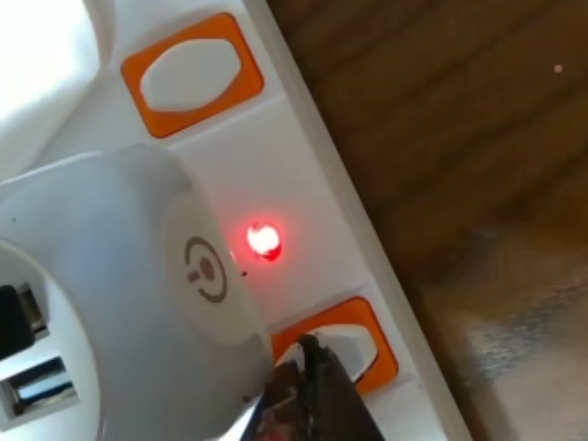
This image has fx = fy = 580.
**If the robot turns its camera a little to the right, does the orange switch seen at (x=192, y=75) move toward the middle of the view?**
no

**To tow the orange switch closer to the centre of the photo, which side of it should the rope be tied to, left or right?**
right

